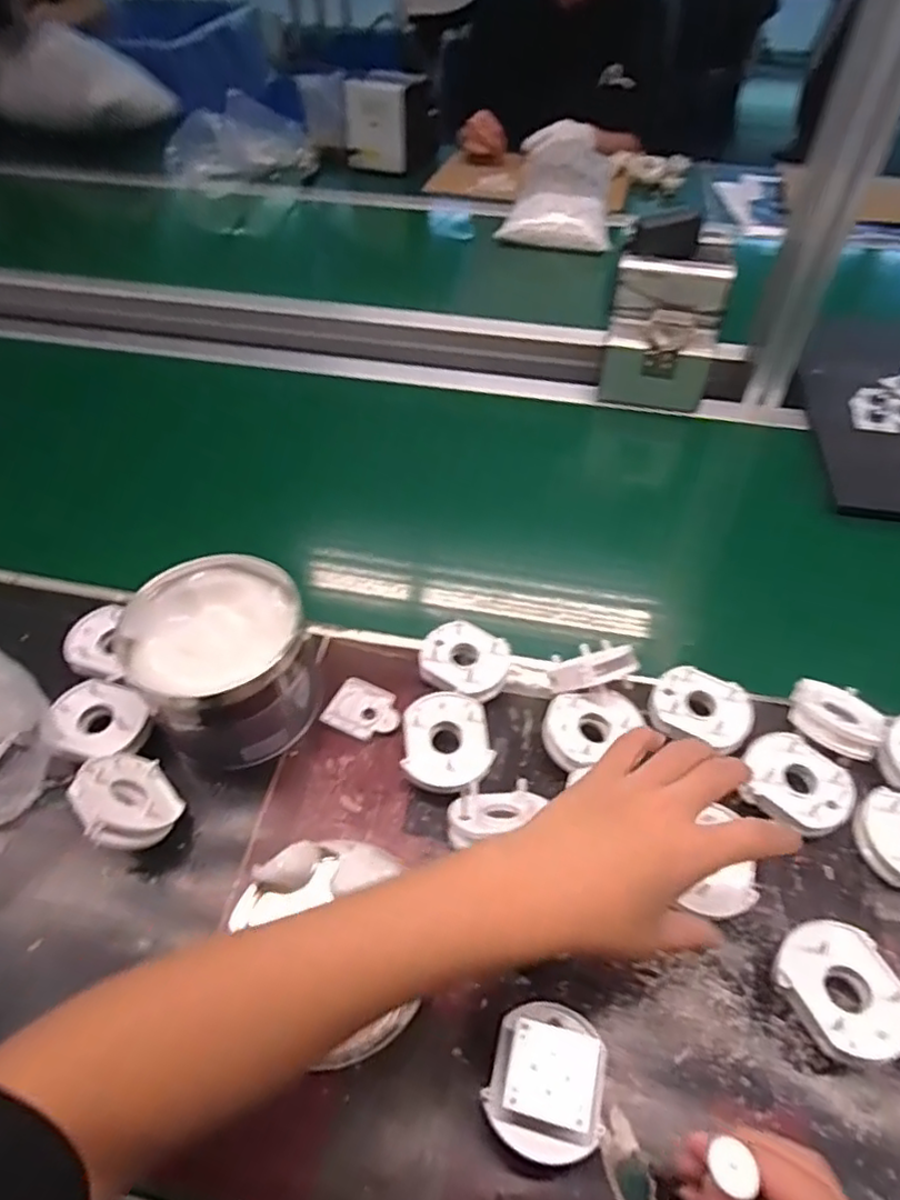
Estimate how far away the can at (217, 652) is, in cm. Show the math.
Opposite edges: (182, 562), (251, 768)
True span ≈ 16.7 cm
Span in pixels = √((251 - 182)² + (768 - 562)²) = 217 px
Focal length ≈ 680 px
Depth = focal length · true span / span in pixels = 680 · 16.7 / 217 = 52.3 cm
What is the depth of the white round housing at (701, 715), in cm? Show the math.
Opposite edges: (651, 690), (752, 729)
True span ≈ 8.3 cm
Span in pixels = √((752 - 651)² + (729 - 690)²) = 108 px
Depth = focal length · true span / span in pixels = 680 · 8.3 / 108 = 52.3 cm
